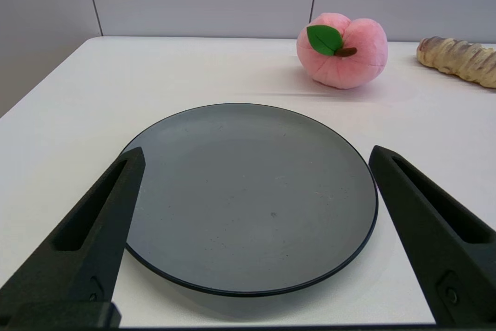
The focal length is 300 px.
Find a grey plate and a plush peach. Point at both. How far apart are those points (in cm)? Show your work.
Grey plate: pixel (255, 214), depth ~ 24.4 cm
Plush peach: pixel (342, 71), depth ~ 38.6 cm
Difference in the image plane ~ 20.2 cm
Depth difference = 38.6 - 24.4 = 14.2 cm
Total distance = sqrt(difference in the image plane**2 + depth difference**2) = sqrt(20.2**2 + 14.2**2) = 24.7 cm
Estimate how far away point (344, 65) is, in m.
0.38
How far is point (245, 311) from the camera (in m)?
0.19
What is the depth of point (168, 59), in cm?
50.2
